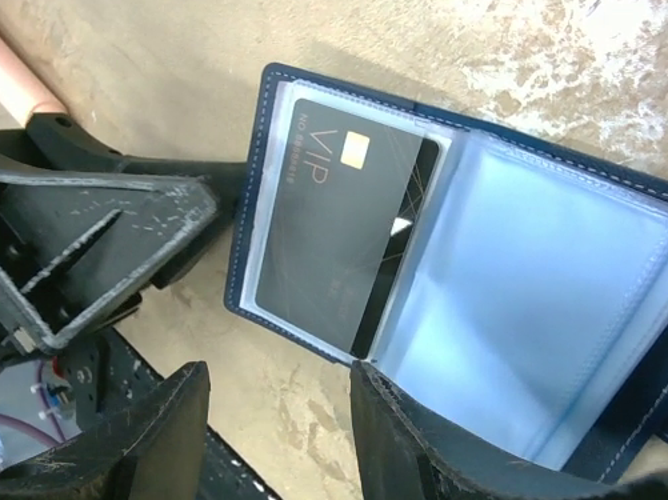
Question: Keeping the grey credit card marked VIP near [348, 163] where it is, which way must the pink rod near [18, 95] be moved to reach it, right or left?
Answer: Right

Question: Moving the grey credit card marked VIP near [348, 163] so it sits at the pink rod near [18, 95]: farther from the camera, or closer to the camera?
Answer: Farther

